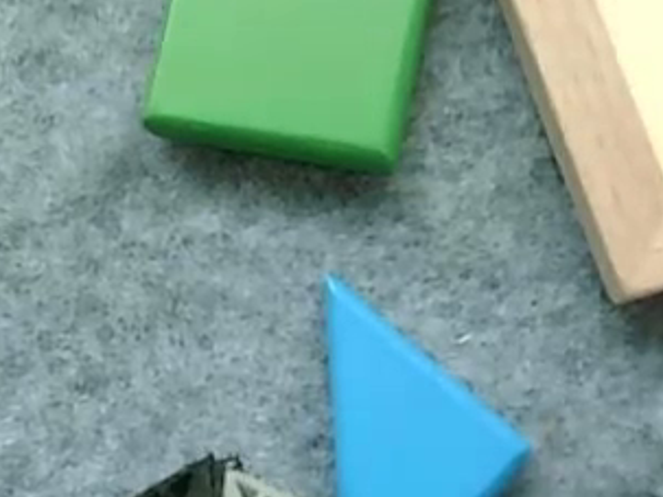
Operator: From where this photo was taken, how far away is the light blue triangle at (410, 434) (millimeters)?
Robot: 125 millimetres
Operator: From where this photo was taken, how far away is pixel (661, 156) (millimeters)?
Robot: 132 millimetres
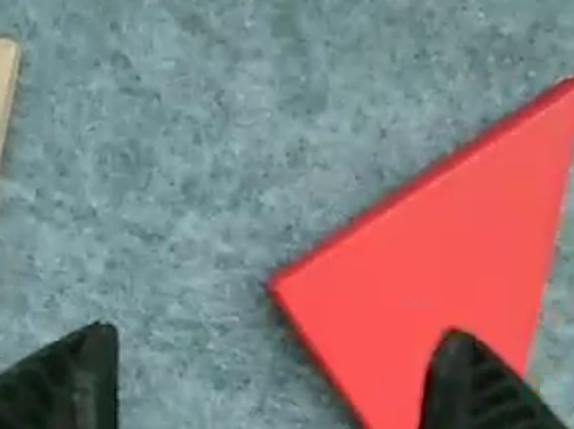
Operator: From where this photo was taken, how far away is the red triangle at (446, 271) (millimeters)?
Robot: 170 millimetres
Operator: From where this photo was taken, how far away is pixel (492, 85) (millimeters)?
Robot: 178 millimetres
